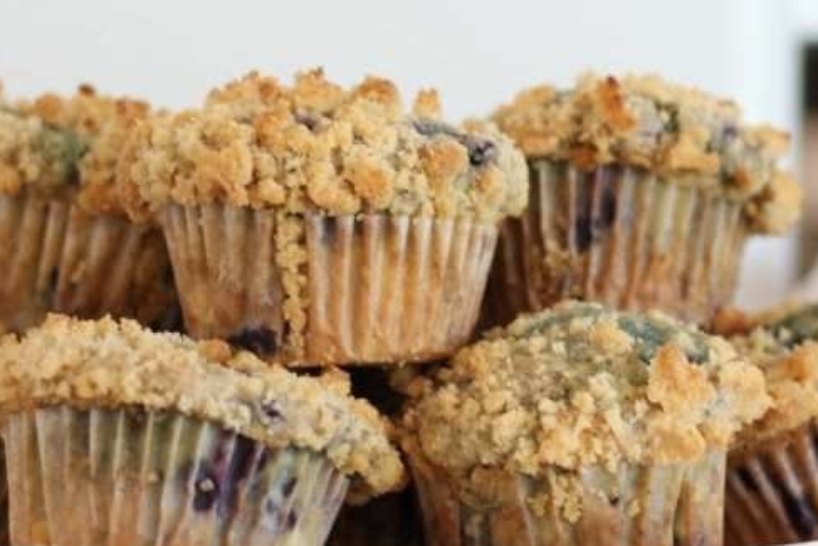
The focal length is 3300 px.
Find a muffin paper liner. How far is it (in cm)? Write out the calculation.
Position in the image: (165, 489)
Endpoints: (10, 469), (336, 509)
Span in the image = √((336 − 10)² + (509 − 469)²) = 328 px
True span ≈ 5.8 cm
Depth = focal length × true span ÷ span in the image = 3300 × 5.8 ÷ 328 = 58.4 cm
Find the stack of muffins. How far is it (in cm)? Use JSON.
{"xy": [365, 338], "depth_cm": 62.3}
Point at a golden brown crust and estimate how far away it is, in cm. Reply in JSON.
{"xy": [183, 390], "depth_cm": 57.8}
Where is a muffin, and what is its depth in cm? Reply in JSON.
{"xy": [175, 447], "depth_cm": 58.0}
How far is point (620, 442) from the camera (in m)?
0.591
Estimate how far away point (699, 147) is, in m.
0.664
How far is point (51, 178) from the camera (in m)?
0.662
